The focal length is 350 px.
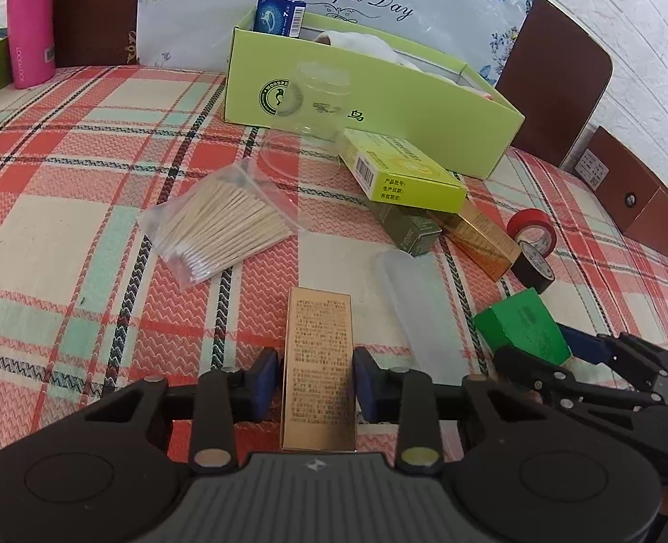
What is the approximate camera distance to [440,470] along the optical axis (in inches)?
2.28

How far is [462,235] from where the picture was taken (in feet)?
0.85

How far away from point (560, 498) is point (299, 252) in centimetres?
19.2

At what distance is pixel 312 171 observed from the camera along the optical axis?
10.69 inches

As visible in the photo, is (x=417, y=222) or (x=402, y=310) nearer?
(x=402, y=310)

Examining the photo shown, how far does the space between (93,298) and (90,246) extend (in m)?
0.04

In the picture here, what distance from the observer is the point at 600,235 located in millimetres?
402

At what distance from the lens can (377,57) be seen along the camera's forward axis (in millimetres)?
270

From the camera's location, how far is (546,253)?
281mm

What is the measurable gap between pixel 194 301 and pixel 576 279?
1.179 feet

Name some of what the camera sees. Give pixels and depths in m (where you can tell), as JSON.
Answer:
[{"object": "pink bottle", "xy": [32, 21]}, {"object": "frosted case", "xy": [418, 308], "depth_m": 0.216}, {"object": "yellow-green carton", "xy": [405, 177], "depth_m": 0.206}, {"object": "slim gold carton", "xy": [320, 375], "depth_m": 0.137}, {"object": "clear jar", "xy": [320, 100]}, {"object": "olive box", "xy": [407, 229], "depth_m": 0.236}]

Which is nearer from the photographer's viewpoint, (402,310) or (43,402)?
(43,402)

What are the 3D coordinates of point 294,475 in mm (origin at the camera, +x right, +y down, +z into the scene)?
(-7, 37, 56)

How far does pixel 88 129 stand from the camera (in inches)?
9.12

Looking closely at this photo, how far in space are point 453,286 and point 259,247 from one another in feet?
0.44

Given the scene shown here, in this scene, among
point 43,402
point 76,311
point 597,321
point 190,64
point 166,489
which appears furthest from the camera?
point 190,64

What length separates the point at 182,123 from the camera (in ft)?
0.88

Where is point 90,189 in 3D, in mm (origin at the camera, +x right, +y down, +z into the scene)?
(-166, -57, 194)
